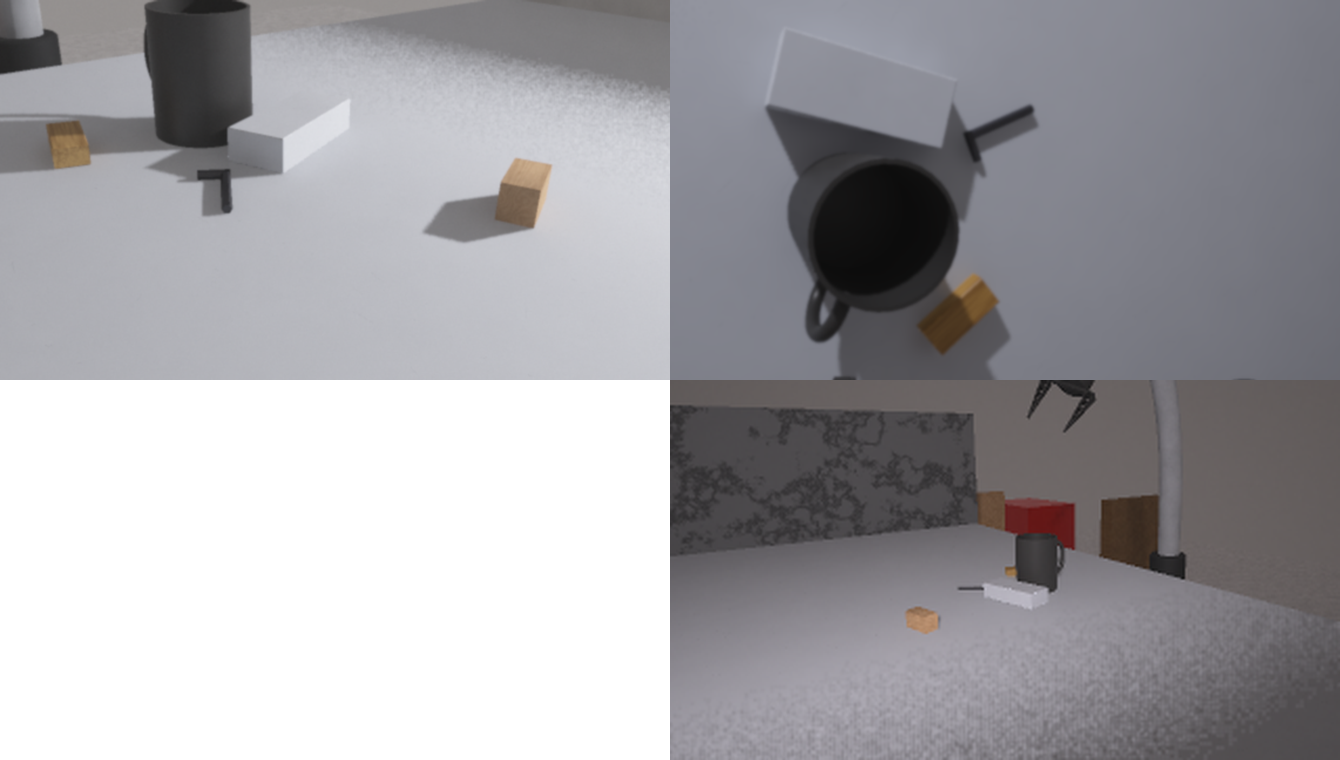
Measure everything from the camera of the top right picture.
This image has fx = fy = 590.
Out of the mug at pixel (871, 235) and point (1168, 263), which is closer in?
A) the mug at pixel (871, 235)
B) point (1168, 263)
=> A) the mug at pixel (871, 235)
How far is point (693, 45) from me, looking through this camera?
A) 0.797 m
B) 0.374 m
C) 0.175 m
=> B) 0.374 m
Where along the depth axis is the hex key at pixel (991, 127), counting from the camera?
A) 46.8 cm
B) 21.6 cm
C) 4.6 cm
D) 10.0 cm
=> A) 46.8 cm
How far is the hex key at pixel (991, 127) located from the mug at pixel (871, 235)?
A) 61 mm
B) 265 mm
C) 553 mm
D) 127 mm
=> D) 127 mm
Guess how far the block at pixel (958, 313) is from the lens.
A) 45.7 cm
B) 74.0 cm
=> A) 45.7 cm
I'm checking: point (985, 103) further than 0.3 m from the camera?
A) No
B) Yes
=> B) Yes
